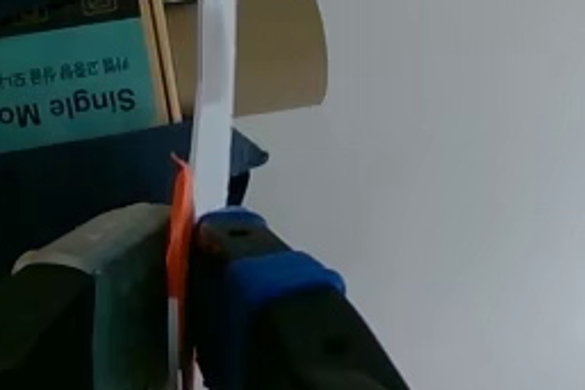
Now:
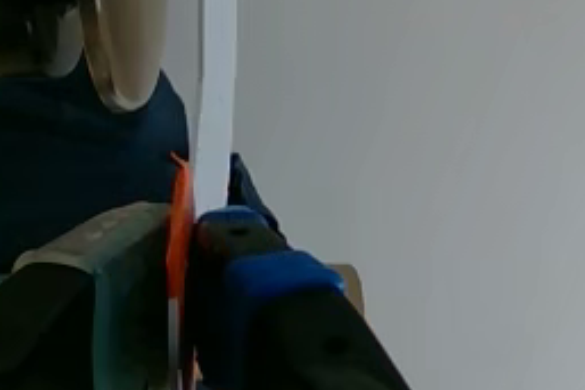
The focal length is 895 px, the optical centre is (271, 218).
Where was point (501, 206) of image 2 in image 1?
out of view
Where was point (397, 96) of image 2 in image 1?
out of view
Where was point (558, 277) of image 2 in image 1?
out of view
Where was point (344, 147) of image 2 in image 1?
out of view
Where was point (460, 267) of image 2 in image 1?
out of view
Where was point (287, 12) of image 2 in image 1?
out of view
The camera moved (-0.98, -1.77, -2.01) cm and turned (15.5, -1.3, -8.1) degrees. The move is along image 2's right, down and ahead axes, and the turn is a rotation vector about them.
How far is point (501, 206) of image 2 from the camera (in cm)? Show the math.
In image 1: out of view, so can't triangulate
Depth ≈ 108.6 cm
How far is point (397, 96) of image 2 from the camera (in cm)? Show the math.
In image 1: out of view, so can't triangulate
Depth ≈ 101.5 cm
